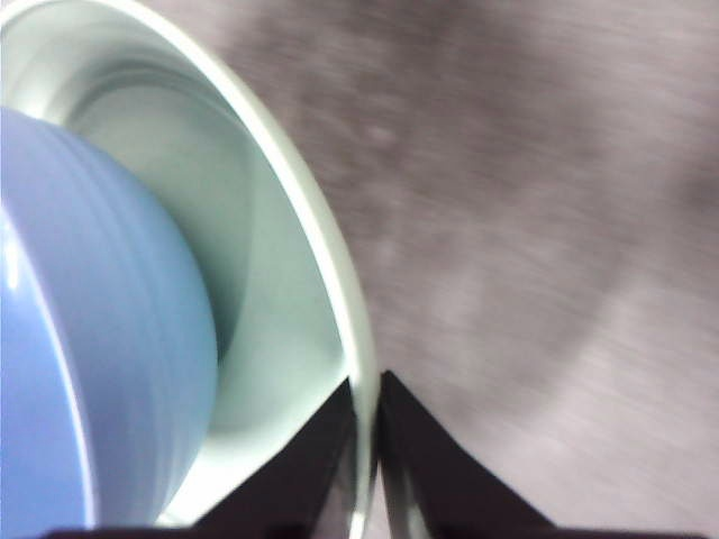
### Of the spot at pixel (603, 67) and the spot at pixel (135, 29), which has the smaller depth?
The spot at pixel (135, 29).

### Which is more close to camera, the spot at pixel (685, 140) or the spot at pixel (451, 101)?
The spot at pixel (685, 140).

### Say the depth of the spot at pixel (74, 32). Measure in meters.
0.129 meters.

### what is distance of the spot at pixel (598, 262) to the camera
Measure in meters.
0.155 meters.

